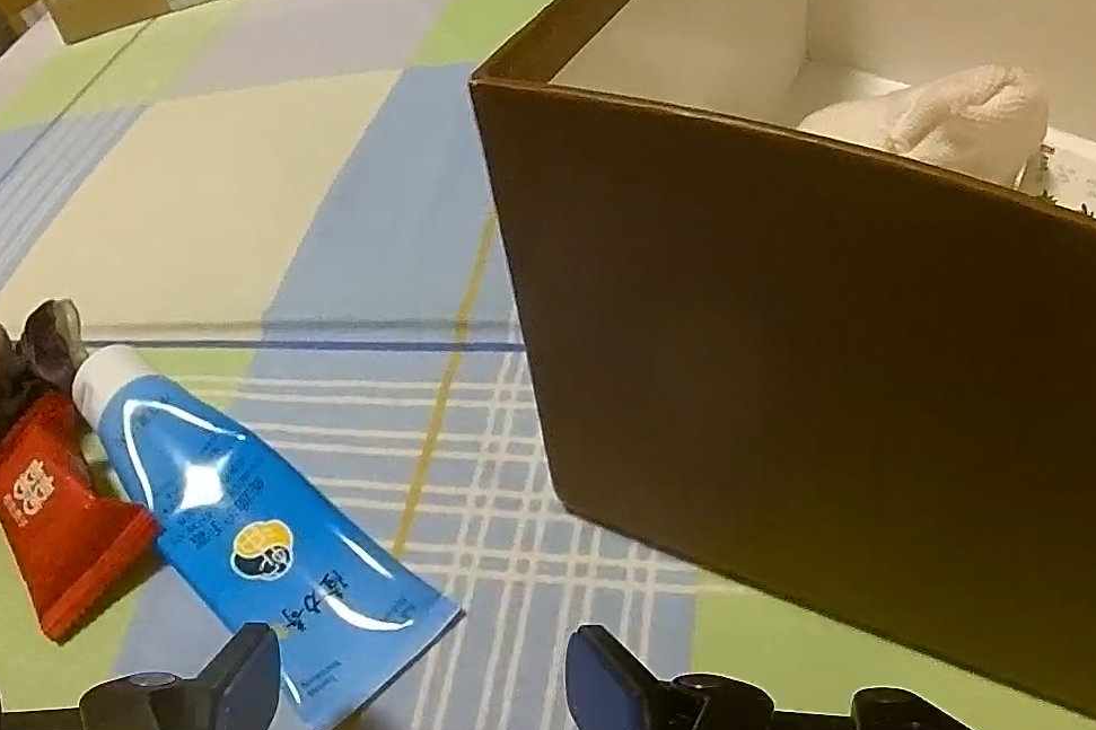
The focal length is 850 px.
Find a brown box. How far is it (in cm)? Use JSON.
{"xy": [946, 411], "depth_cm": 11.2}
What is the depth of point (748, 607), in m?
0.184
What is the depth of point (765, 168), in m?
0.102
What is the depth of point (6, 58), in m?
0.542
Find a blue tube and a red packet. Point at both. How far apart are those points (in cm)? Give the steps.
Blue tube: at (251, 534), depth ~ 22.1 cm
Red packet: at (75, 538), depth ~ 21.8 cm
Offset across the image ~ 5.0 cm
Depth offset = 22.1 - 21.8 = 0.3 cm
Total distance = sqrt(offset across the image**2 + depth offset**2) = sqrt(5.0**2 + 0.3**2) = 5.0 cm
